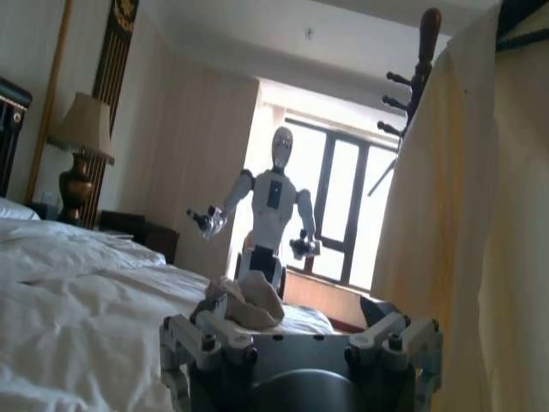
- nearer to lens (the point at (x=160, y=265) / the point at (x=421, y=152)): the point at (x=421, y=152)
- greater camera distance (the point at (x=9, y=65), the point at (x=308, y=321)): the point at (x=9, y=65)
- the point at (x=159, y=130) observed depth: 3.6m
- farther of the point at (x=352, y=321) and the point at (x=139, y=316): the point at (x=352, y=321)
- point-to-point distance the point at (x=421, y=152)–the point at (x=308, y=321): 1.0m
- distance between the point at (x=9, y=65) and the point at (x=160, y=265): 1.4m
